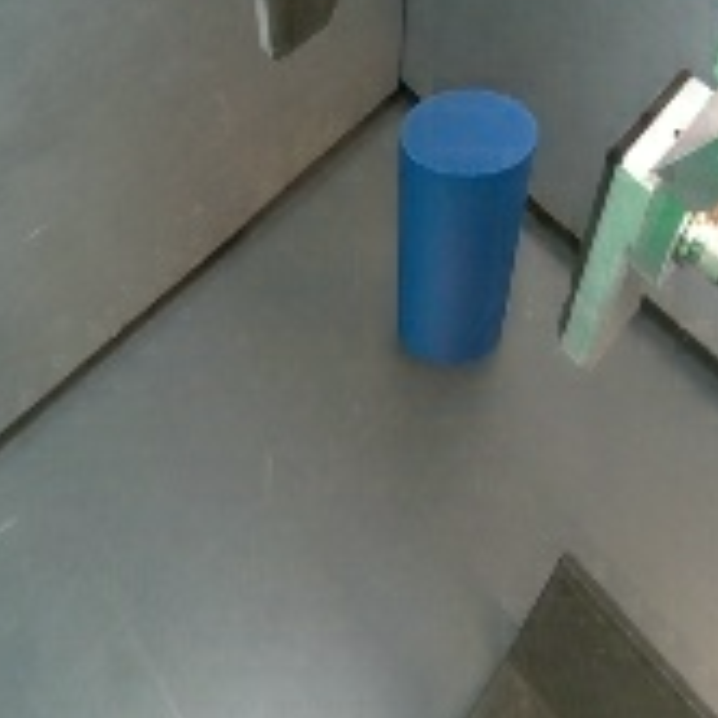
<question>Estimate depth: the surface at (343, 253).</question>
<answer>0.360 metres.</answer>
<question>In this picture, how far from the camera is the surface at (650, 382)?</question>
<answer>Its depth is about 0.321 metres.</answer>
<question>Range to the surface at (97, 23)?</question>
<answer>About 0.316 metres.</answer>
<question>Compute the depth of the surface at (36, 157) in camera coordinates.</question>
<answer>0.310 metres or so.</answer>
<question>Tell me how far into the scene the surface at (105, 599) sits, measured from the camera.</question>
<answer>0.291 metres.</answer>
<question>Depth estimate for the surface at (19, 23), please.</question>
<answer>The depth is 0.301 metres.</answer>
